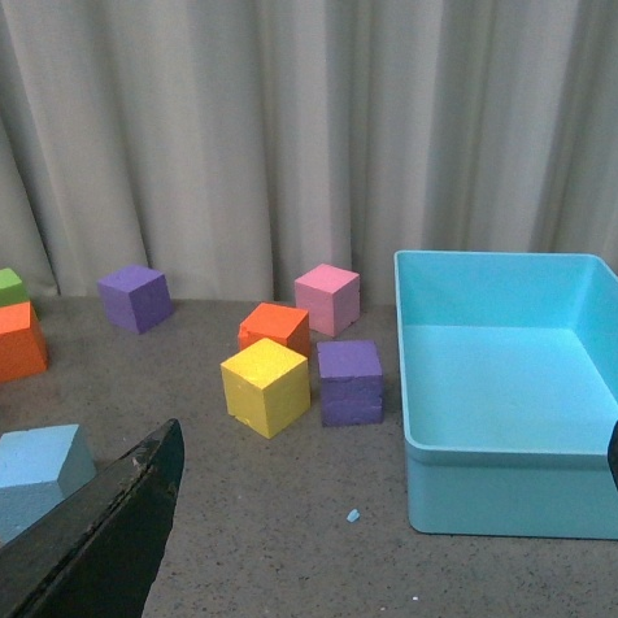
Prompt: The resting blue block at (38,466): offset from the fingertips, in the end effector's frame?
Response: Left by 9 inches, down by 8 inches, forward by 8 inches

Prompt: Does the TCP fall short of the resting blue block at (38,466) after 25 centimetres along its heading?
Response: No

